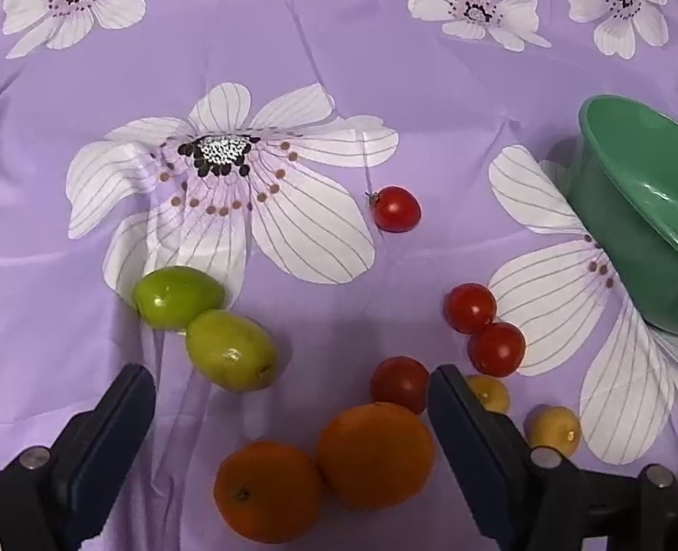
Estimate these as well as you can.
camera depth of the point at 445,0 (centimetres):
54.2
closer to camera (the point at 17,280 vs the point at 57,473):
point at 57,473
sensor-to-point at 199,510 distance (centimetres):
15.9
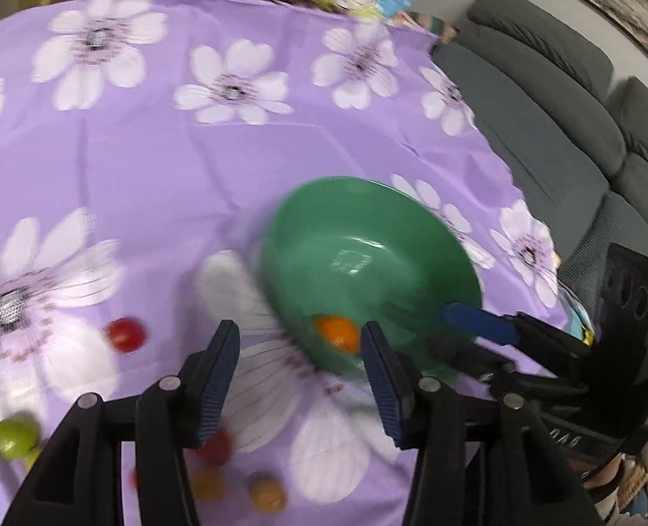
camera depth of the point at 537,319 (centimetres):
18.0
closer to camera (the point at 383,110 vs the point at 373,434):
point at 373,434
sensor-to-point at 530,249 distance (centimetres):
56.2
